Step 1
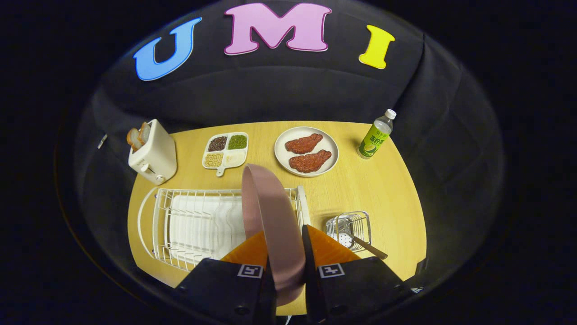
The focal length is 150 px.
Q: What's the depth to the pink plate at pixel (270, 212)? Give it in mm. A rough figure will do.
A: Roughly 103 mm from the viewpoint.
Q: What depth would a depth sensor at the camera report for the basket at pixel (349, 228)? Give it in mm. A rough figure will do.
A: About 326 mm from the camera.
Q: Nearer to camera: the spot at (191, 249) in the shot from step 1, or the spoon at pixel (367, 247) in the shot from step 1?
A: The closer one is the spoon at pixel (367, 247) in the shot from step 1.
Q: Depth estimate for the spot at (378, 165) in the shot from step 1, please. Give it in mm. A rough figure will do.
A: Maybe 474 mm.
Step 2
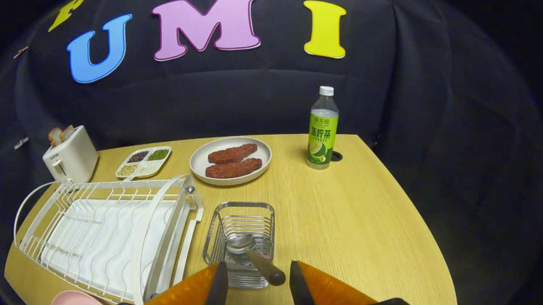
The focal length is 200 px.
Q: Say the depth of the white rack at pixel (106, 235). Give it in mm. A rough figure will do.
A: The depth is 255 mm.
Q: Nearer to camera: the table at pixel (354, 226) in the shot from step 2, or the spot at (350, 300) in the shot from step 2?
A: The spot at (350, 300) in the shot from step 2 is in front.
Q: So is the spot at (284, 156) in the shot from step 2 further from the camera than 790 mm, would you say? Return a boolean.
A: False
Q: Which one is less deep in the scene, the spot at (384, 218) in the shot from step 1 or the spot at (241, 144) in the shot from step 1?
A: the spot at (384, 218) in the shot from step 1
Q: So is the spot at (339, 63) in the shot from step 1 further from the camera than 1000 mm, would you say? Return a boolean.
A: False
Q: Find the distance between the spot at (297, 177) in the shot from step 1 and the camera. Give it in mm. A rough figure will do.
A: I'd estimate 432 mm.
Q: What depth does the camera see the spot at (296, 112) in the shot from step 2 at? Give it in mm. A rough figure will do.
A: About 740 mm from the camera.
